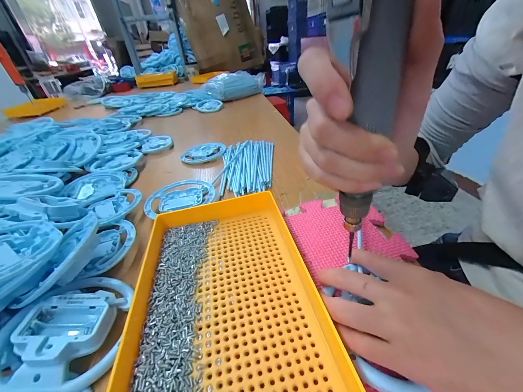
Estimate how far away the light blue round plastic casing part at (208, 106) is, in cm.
91.5
